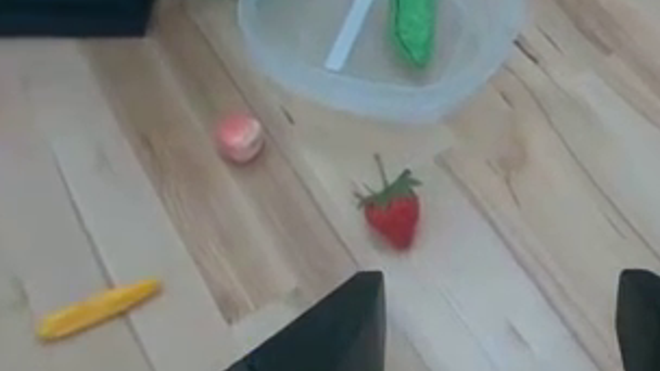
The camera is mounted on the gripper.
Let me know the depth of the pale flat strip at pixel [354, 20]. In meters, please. I'd estimate 0.494m.
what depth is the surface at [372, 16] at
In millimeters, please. 496mm.
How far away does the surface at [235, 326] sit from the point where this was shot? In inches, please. Somewhere near 15.9in.
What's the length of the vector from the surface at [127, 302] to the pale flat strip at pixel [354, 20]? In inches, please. My estimate is 9.3in.
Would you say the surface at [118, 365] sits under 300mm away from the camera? No
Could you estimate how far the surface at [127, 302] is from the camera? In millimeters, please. Somewhere near 414mm.
